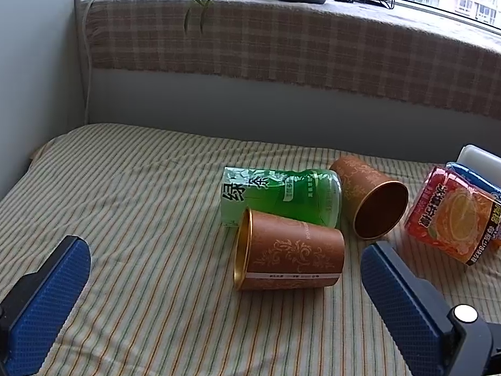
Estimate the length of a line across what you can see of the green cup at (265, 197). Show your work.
Actual size ≈ 11.7 cm
Endpoints: (220, 197), (340, 198)
Apparent size = √((340 − 220)² + (198 − 197)²) = 120 px
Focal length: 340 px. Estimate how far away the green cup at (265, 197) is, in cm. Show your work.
Distance = focal length × actual size / apparent size = 340 × 11.7 / 120 = 33.1 cm
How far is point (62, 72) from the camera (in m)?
0.55
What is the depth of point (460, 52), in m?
0.47
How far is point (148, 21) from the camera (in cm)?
54.4
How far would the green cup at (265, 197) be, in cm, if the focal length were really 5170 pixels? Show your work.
Distance = focal length × actual size / apparent size = 5170 × 11.7 / 120 = 504.1 cm
